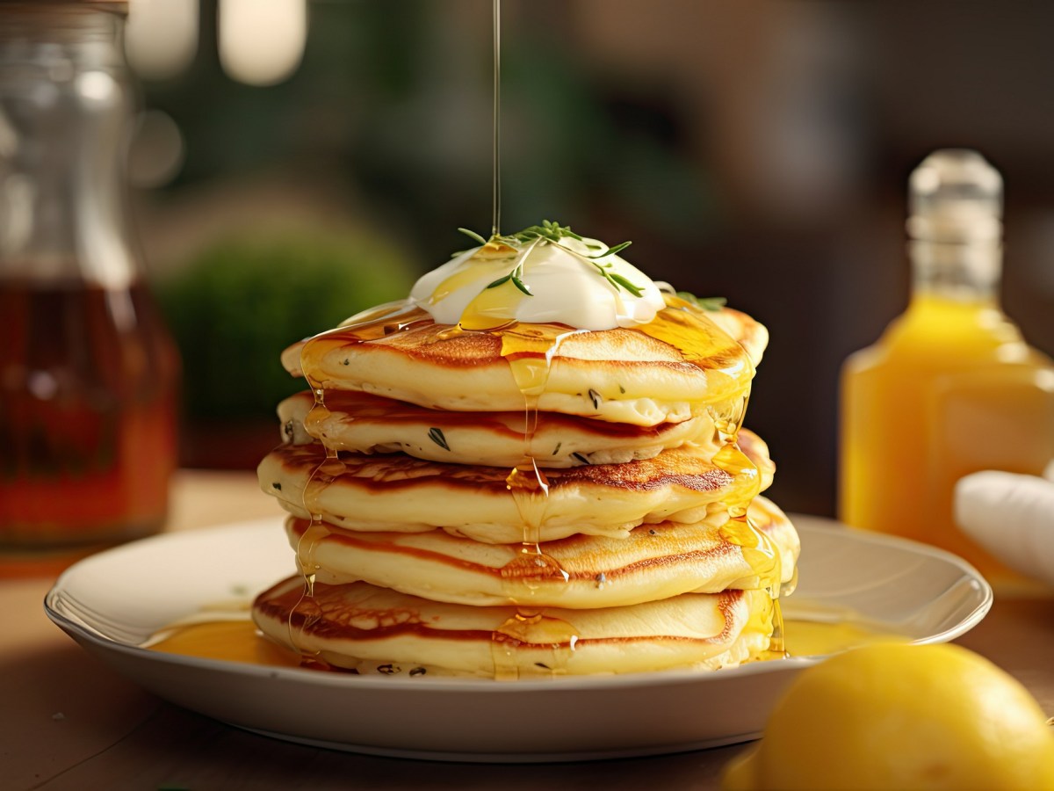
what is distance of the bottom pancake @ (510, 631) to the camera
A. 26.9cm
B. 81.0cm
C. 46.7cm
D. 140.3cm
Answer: C.
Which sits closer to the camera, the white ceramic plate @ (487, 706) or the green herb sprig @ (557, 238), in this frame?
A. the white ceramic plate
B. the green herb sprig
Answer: A.
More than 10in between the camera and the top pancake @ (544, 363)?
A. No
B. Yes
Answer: B.
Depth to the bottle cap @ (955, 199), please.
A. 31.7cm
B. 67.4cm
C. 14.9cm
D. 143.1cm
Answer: B.
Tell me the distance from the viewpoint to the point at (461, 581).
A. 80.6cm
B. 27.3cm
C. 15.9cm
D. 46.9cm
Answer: D.
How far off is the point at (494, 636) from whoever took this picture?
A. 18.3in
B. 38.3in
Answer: A.
